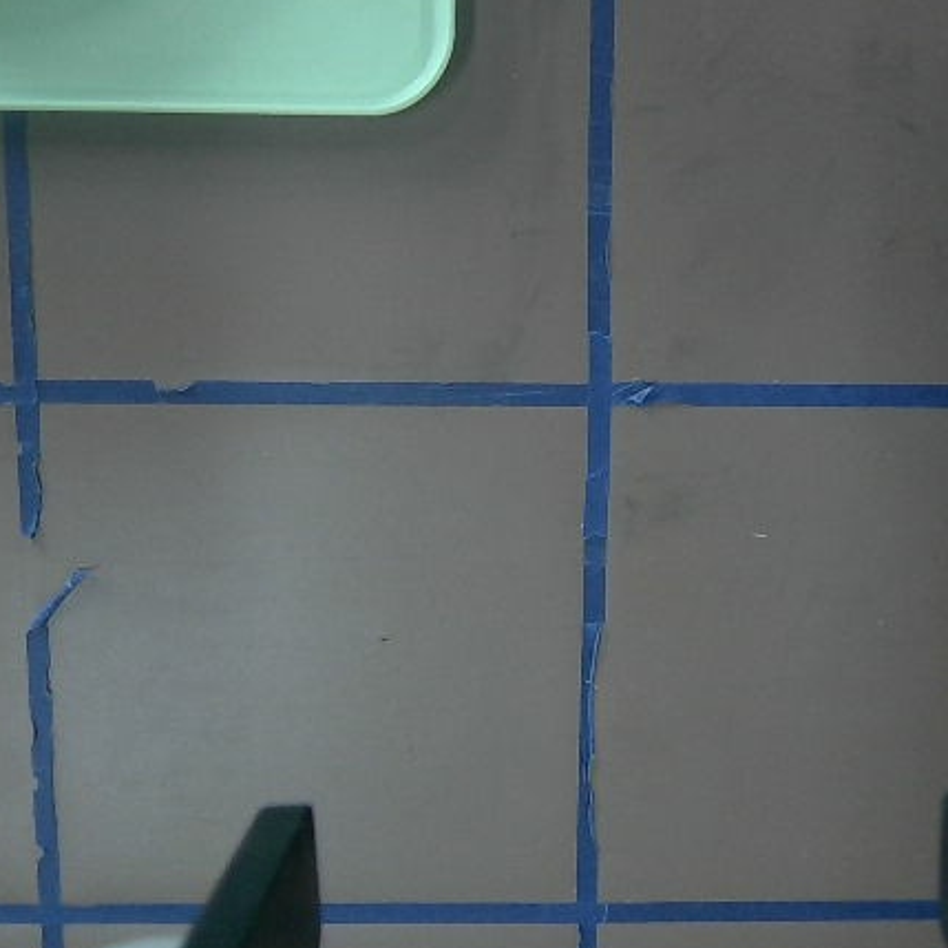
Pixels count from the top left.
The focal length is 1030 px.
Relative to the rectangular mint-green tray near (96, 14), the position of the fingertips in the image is lower.
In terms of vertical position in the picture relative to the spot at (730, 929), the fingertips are further up.
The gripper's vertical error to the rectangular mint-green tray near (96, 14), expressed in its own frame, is 20.7 cm up.
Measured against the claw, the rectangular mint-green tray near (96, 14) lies left.
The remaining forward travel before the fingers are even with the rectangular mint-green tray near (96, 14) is 27.0 cm.
